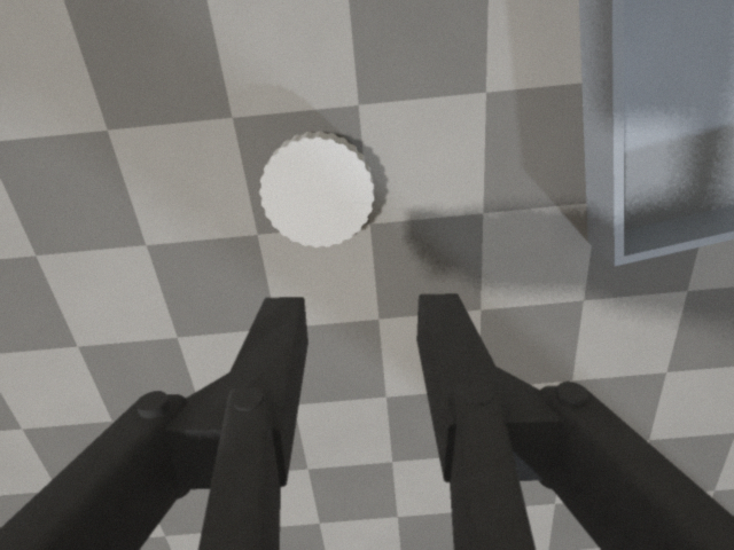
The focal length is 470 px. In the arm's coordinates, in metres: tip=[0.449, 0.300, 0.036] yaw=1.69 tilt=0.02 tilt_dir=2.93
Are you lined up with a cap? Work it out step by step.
Cap: pixel (317, 189)
Going straight down, the gripper lands at: (359, 221)
Gap right in the image ≈ -0.015 m
Gap up in the image ≈ 0.012 m
Image right, in the arm's axes = (cos(yaw), sin(yaw)) = (cos(1.69), sin(1.69)) = (-0.119, 0.993)
Image up, in the arm's axes = (-sin(yaw), cos(yaw)) = (-0.993, -0.119)
Move = gap right × image right + gap up × image up = -0.015 × (-0.119, 0.993) + 0.012 × (-0.993, -0.119) = (-0.010, -0.016) m
Goal = tip + move = (0.449, 0.300) + (-0.010, -0.016) = (0.439, 0.284) m
Length of the move = √((-0.010)² + (-0.016)²) = 0.019 m
Lined up (within 0.02 m)? 0.019 < 0.02, so yes
